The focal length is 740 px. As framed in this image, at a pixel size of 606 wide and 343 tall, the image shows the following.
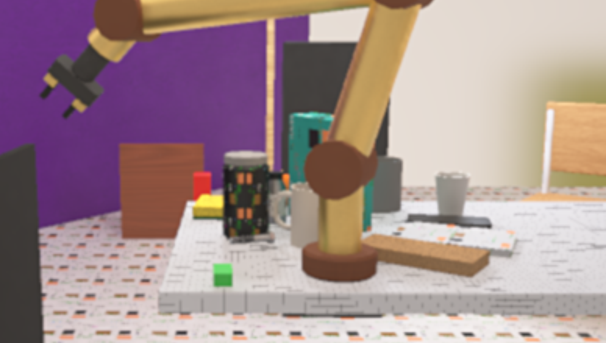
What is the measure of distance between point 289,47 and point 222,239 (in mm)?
1698

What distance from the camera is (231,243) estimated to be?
1.180m

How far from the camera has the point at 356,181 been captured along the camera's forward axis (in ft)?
3.240

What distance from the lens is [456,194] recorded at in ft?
4.659

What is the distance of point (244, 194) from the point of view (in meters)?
1.196

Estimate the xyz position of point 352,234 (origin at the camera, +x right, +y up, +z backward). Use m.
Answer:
(0.066, -0.087, -1.026)

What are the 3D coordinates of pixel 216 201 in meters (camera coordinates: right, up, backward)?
(-0.168, -0.059, -1.409)

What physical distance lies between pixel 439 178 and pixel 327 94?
4.855 feet

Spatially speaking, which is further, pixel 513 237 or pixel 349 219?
pixel 513 237

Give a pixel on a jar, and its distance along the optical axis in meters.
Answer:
(245, 194), 1.196 meters

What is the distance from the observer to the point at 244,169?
3.904 feet

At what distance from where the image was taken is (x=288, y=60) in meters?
2.829

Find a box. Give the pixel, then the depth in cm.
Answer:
(428, 254), 108.5 cm

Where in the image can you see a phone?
(452, 220)

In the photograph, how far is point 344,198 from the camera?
1.014 metres

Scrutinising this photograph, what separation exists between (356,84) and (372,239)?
289mm

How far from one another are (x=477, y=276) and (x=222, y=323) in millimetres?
1980

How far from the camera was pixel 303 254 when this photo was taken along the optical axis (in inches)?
40.93

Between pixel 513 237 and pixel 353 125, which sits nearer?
pixel 353 125
